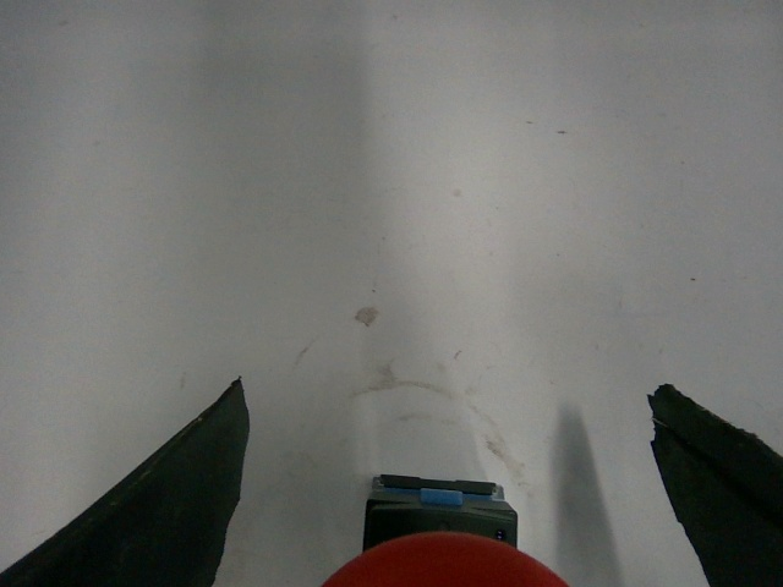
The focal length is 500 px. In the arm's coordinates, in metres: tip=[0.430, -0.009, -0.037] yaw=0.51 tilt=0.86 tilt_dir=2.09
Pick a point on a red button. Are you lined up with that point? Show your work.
Red button: pixel (447, 566)
Where the gripper would land, going straight down: (442, 428)
Gap right in the image ≈ -0.003 m
Gap up in the image ≈ -0.022 m
Image right, in the arm's axes = (cos(yaw), sin(yaw)) = (cos(0.51), sin(0.51)) = (0.873, 0.488)
Image up, in the arm's axes = (-sin(yaw), cos(yaw)) = (-0.488, 0.873)
Move = gap right × image right + gap up × image up = -0.003 × (0.873, 0.488) + (-0.022) × (-0.488, 0.873) = (0.008, -0.021) m
New position = tip + move = (0.430, -0.009) + (0.008, -0.021) = (0.438, -0.030) m
Distance to move = √(0.008² + (-0.021)²) = 0.022 m
Lined up (within 0.02 m)? 0.022 ≥ 0.02, so no
